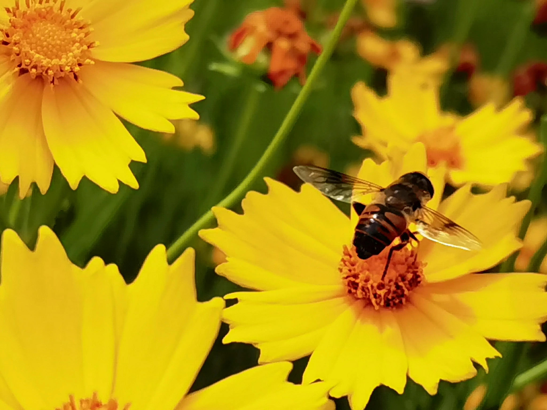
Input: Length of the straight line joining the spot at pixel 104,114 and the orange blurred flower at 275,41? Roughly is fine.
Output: roughly 4 cm
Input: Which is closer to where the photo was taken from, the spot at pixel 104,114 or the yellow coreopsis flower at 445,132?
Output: the spot at pixel 104,114
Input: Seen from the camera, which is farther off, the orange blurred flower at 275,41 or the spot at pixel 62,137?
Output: the orange blurred flower at 275,41
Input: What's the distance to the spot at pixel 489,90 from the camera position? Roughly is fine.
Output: roughly 31 cm
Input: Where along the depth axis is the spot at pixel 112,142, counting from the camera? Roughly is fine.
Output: roughly 19 cm
